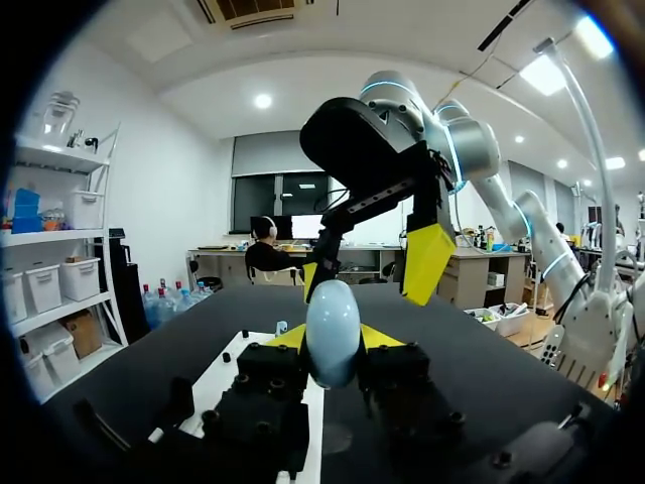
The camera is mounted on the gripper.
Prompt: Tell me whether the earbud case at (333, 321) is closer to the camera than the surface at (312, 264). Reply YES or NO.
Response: YES

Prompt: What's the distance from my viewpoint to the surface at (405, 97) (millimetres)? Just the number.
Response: 199

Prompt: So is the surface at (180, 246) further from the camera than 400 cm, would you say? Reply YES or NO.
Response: NO

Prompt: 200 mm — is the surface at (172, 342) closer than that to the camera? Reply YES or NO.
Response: NO

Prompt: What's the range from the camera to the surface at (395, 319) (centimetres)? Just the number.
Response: 42.3

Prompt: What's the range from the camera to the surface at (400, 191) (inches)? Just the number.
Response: 6.4

